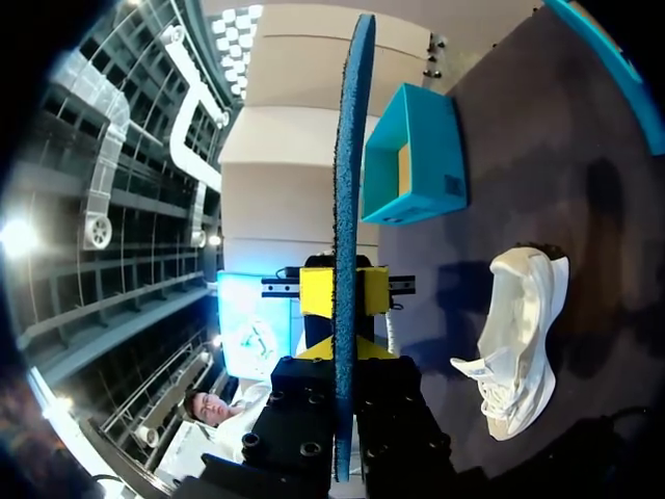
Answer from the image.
Prompt: What's the straight distance from the surface at (184, 269) over to the surface at (195, 316)? Reply in plain English.
Response: distance from the surface at (184, 269) to the surface at (195, 316) is roughly 1.60 meters

Prompt: What's the distance from my viewpoint to the surface at (319, 204)? Reply in plain English.
Response: The distance from the camera to the surface at (319, 204) comes out to 1.80 meters.

Prompt: The surface at (184, 269) closer than the surface at (318, 86)? Yes or no?
Response: No.

